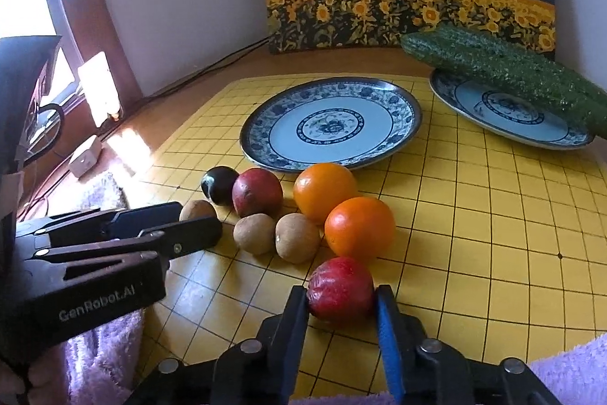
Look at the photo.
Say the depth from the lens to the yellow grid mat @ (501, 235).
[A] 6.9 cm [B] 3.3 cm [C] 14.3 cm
C

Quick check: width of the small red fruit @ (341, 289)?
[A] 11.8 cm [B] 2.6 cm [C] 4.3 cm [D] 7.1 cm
B

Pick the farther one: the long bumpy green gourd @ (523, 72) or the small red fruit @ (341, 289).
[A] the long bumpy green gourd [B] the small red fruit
A

